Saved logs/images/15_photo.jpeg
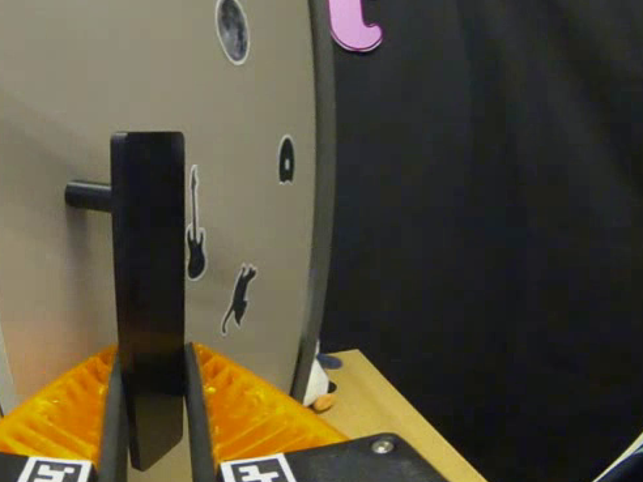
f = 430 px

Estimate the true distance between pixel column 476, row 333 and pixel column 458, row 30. The distance is about 0.907 meters.
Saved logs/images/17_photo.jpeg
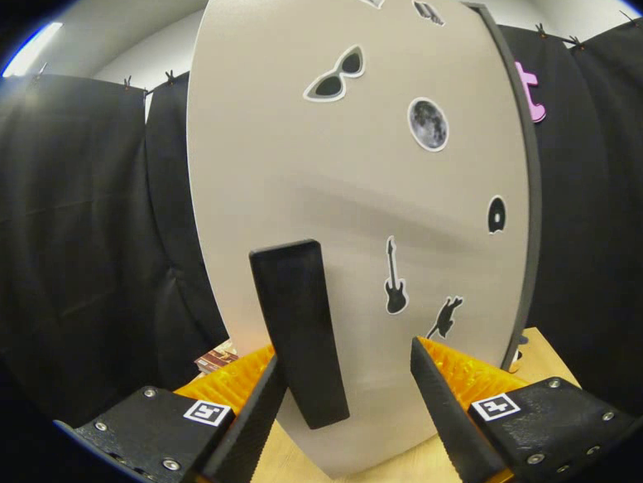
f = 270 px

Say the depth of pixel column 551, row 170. About 0.620 meters.
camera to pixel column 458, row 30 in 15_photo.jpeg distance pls Roughly 0.977 meters from the viewpoint.
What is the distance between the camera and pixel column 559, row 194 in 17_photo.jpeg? Estimated at 0.623 meters.
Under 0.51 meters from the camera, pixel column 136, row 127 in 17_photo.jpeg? no
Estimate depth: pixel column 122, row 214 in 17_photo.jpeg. 0.827 meters or so.
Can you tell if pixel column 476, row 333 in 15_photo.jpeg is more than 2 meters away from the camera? no
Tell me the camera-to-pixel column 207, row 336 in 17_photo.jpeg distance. Estimated at 1.031 meters.
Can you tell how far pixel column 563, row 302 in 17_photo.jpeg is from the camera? I'd say 0.670 meters.
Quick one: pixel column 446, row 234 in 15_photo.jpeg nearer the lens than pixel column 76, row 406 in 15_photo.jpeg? no
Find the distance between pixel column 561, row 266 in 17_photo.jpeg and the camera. Somewhere near 0.665 meters.
